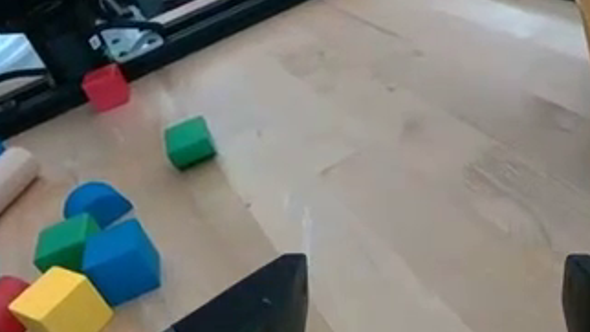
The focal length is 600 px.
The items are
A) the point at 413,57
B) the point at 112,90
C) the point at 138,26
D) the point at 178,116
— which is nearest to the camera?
the point at 413,57

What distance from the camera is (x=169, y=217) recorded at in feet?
1.29

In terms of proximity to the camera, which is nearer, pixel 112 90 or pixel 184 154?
pixel 184 154

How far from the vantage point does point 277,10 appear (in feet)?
2.14

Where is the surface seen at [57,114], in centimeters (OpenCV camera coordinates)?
(-22.6, -4.9, 61.2)

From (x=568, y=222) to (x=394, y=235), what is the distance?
3.39 inches

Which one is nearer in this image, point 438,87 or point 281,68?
point 438,87

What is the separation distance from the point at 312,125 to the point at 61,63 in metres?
0.30

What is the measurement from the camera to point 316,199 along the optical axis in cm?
35.3

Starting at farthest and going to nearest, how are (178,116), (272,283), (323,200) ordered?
(178,116), (323,200), (272,283)

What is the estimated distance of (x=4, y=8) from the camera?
55.4 centimetres

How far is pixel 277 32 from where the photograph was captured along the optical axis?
611 millimetres

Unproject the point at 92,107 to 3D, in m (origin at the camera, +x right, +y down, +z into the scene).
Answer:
(-0.190, -0.056, 0.599)

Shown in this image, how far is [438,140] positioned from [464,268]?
11.1 centimetres

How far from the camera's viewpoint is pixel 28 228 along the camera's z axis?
0.44 m

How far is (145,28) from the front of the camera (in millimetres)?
646

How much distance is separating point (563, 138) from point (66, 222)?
0.29m

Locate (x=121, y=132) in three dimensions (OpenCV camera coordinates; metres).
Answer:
(-0.143, -0.027, 0.525)

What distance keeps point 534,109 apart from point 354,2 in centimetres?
30.0

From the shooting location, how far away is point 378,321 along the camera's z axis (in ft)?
0.86

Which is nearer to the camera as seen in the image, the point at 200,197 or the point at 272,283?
the point at 272,283

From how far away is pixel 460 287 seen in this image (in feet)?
0.85

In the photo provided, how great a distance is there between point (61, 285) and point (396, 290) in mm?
169
